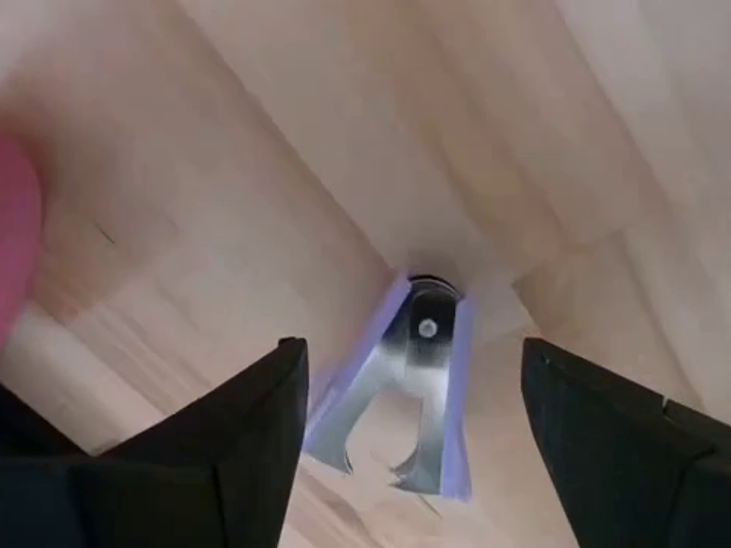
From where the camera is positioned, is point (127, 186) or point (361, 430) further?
point (361, 430)

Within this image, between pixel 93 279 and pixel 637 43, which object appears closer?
pixel 637 43

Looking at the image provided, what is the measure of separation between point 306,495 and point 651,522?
4.91 inches

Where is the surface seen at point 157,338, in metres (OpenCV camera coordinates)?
(-0.059, 0.018, 0.141)

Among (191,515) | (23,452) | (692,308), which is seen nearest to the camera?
(191,515)

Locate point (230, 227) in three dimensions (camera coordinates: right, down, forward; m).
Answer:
(-0.033, -0.011, 0.120)

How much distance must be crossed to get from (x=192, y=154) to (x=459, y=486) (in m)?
0.103

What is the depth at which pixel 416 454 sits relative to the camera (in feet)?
0.399

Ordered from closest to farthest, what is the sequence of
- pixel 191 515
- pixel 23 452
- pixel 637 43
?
pixel 191 515 → pixel 637 43 → pixel 23 452

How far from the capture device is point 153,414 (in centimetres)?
15.8

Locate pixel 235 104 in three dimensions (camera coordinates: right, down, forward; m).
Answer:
(-0.028, -0.036, 0.105)

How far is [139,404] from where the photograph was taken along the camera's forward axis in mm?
156

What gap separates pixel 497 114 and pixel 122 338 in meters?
0.118

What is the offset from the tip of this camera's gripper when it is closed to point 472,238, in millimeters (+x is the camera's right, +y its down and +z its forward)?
(12, -28, 3)

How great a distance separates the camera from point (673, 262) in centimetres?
10.7

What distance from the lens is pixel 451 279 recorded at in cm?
11.8

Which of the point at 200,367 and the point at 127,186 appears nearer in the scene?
the point at 127,186

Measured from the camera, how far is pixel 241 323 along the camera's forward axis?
0.134 metres

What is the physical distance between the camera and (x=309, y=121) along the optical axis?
104mm

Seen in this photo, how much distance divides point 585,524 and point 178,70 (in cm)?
11.5

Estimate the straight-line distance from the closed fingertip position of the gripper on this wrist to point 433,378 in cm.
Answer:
0.6

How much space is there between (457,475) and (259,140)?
0.093m

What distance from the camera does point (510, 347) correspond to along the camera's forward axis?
0.125m

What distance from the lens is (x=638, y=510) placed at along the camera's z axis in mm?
67

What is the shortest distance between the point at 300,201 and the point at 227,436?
0.062 meters

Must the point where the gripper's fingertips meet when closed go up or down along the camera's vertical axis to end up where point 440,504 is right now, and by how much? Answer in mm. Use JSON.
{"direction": "down", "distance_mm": 55}

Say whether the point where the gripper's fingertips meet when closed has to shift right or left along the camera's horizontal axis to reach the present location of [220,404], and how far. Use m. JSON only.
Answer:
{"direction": "left", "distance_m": 0.034}
